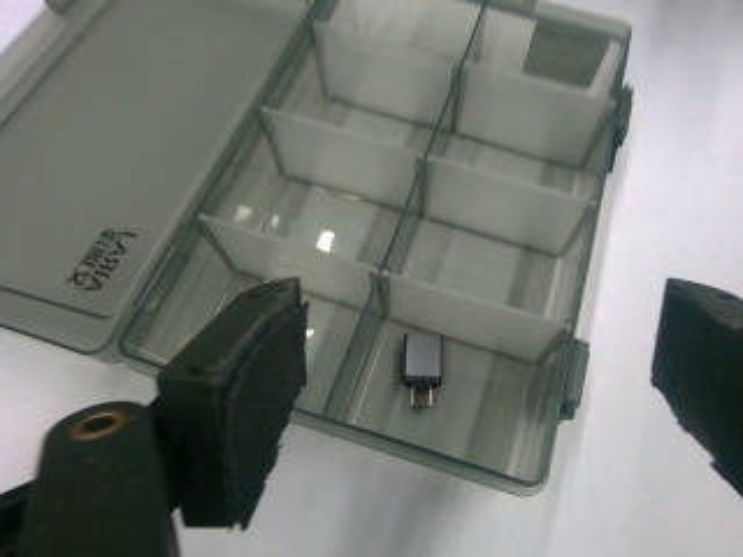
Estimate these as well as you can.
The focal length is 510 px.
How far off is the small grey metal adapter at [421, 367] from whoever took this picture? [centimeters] ~18 cm
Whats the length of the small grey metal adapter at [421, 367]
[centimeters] ~3 cm
